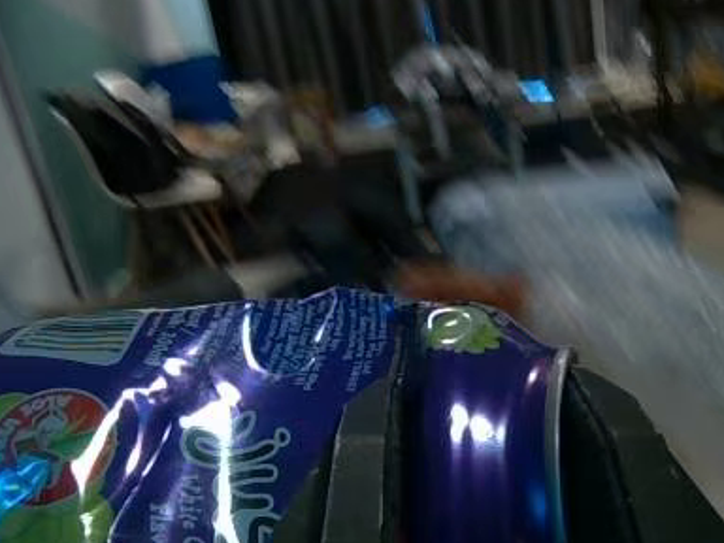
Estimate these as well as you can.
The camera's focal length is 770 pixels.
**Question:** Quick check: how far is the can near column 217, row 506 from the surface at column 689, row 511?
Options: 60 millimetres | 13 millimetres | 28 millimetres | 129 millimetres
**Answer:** 60 millimetres

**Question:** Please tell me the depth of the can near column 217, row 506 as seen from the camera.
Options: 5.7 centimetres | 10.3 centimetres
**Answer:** 10.3 centimetres

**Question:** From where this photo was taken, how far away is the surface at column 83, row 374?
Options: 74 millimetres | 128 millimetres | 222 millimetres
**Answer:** 128 millimetres

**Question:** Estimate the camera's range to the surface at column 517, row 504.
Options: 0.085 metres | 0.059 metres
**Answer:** 0.085 metres

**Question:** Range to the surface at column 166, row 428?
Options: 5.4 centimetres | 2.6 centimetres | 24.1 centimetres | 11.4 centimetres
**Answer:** 11.4 centimetres

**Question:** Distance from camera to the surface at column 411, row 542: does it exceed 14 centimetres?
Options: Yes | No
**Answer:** No

